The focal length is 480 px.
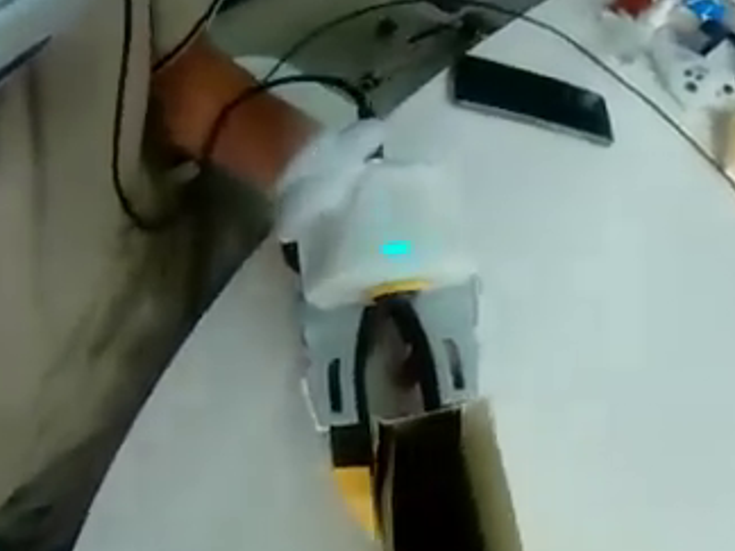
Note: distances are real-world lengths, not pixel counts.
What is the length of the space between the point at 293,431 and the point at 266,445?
18mm

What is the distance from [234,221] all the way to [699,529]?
1.649 feet

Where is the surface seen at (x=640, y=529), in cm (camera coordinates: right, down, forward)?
(18.3, 17.4, 25.9)

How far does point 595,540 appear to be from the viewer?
0.835ft

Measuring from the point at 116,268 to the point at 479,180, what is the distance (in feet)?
0.91

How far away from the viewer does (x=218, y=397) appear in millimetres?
273

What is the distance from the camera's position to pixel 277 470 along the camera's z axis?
0.847ft

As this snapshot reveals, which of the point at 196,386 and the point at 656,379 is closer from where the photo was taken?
the point at 196,386

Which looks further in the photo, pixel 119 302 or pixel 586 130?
pixel 586 130

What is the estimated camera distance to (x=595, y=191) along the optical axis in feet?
1.28

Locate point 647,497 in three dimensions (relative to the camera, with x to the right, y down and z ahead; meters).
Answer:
(0.193, 0.154, 0.270)

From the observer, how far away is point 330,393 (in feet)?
0.79

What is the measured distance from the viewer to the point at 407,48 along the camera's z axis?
63.28 inches

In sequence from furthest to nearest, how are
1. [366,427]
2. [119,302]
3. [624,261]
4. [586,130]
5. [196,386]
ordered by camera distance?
1. [586,130]
2. [624,261]
3. [119,302]
4. [196,386]
5. [366,427]

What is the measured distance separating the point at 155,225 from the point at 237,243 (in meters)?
0.11

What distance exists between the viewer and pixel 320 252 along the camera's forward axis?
0.651ft

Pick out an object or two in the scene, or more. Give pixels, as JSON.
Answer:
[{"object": "box", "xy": [452, 506]}]

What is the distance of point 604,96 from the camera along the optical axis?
46.7 centimetres
